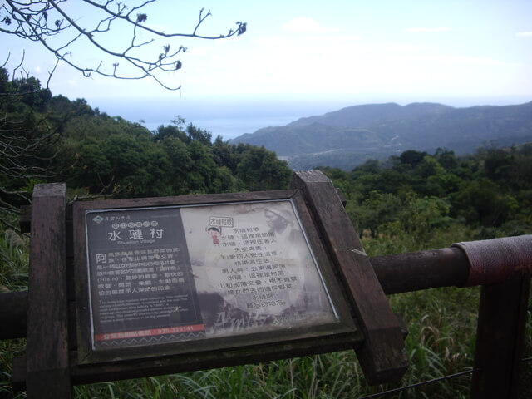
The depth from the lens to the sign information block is 1.68 meters.
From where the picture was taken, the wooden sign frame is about 1.56 meters away.
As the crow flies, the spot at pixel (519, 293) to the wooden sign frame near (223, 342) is 0.97 meters.
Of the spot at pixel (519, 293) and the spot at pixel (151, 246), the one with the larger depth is the spot at pixel (519, 293).
